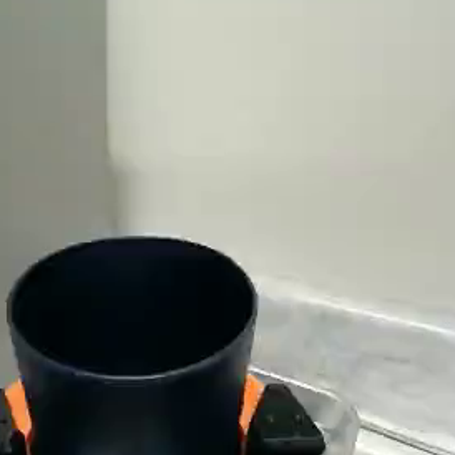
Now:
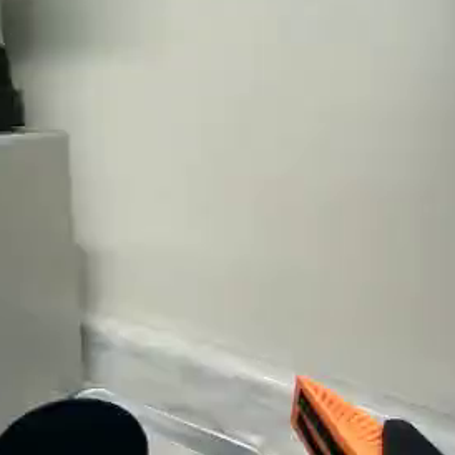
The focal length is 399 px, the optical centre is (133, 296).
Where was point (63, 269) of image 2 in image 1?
[94, 169]
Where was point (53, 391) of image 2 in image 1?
hidden
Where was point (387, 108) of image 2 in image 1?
out of view
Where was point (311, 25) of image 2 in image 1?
out of view
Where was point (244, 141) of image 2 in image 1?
out of view
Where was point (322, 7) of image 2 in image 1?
out of view
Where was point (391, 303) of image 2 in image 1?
out of view
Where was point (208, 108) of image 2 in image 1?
out of view
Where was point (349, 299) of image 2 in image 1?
out of view
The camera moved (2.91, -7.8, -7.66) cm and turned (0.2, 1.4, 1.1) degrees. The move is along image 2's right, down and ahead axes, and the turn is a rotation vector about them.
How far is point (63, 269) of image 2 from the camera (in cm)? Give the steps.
In image 1: (94, 169)
Lens distortion: small
With the camera's turn undone = (94, 169) rotated by (-0.2, -1.4, -1.1) degrees = (82, 171)
Shift in y = 171 - 269 = -98 px
Pixels from centre = 171 - 296 = -125 px
Depth = (focal length * move down - pixels from centre * move ahead) / shift = (399 * (-7.8) - (-125) * (-7.66)) / (-98) = (-3112.2 - 957.5) / (-98) = -4069.7 / (-98) = 41.5 cm
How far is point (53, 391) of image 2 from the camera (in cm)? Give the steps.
In image 1: hidden, so can't triangulate
Estimated depth: about 45.1 cm
